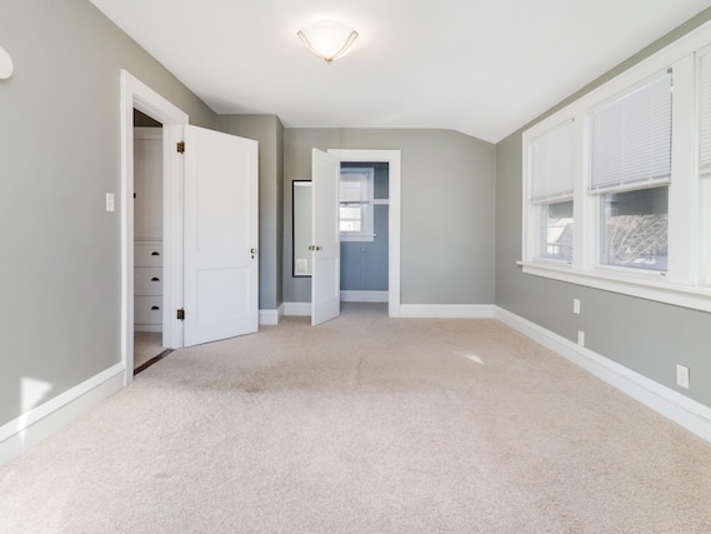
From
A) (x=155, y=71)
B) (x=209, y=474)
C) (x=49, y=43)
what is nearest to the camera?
(x=209, y=474)

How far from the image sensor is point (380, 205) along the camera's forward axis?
637cm

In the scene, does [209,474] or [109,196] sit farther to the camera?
[109,196]

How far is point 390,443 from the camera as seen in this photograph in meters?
1.85

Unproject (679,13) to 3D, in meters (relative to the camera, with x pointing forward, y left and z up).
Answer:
(2.16, -1.76, 1.38)

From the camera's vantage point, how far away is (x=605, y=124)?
9.54 ft

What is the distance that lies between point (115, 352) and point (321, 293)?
2454mm

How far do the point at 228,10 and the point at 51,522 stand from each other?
2.68 m

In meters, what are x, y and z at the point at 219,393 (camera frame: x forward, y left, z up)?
(2.42, 0.89, -0.82)

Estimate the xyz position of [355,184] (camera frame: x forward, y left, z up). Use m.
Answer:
(6.34, 0.01, 1.38)

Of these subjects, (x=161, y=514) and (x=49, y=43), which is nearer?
(x=161, y=514)

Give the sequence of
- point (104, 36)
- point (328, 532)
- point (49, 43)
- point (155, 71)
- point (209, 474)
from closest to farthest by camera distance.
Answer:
1. point (328, 532)
2. point (209, 474)
3. point (49, 43)
4. point (104, 36)
5. point (155, 71)

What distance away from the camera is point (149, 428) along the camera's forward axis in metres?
1.96

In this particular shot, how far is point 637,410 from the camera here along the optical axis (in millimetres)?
2315

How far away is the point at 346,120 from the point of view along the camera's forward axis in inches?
179

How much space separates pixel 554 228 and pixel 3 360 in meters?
4.20

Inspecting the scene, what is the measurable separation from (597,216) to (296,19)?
105 inches

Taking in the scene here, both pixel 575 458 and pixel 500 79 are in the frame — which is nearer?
pixel 575 458

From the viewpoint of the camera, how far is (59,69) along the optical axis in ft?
6.34

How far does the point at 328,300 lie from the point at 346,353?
144 cm

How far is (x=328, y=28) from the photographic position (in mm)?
2459

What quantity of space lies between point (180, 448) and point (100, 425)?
1.88 ft

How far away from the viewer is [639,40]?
96.3 inches
